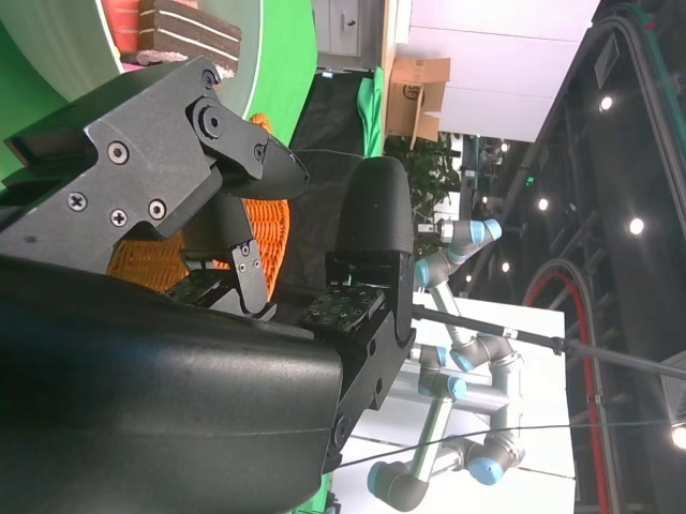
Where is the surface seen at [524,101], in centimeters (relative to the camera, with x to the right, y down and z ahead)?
(118.4, -103.9, 277.4)

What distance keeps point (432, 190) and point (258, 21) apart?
15.942 feet

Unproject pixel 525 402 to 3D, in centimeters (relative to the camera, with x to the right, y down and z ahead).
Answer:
(78.3, 64.7, 182.5)

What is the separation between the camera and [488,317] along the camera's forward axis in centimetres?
217.2

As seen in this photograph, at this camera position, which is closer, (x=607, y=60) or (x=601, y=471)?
(x=601, y=471)

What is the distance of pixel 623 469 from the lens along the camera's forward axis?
4.005 m

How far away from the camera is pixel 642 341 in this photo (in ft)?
12.814

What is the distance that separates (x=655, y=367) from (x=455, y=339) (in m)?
0.943

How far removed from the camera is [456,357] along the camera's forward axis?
1.795m

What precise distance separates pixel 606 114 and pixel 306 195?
510.7cm

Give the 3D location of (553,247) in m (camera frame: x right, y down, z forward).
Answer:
(3.047, -0.118, 6.147)

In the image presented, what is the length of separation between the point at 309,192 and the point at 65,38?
93.9cm

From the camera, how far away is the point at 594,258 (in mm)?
4949

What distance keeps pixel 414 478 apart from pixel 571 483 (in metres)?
0.925

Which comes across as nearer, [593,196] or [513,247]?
[593,196]

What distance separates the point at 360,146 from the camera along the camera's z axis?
1.215 metres

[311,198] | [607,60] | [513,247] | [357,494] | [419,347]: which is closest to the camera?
[311,198]

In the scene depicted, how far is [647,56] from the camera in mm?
3808

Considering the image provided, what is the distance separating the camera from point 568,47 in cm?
242.2

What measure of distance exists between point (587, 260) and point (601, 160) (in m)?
1.219

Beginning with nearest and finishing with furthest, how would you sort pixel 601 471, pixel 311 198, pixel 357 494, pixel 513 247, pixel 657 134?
pixel 311 198, pixel 357 494, pixel 657 134, pixel 601 471, pixel 513 247

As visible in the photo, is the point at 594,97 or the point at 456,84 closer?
the point at 456,84

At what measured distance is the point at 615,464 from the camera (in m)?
4.002
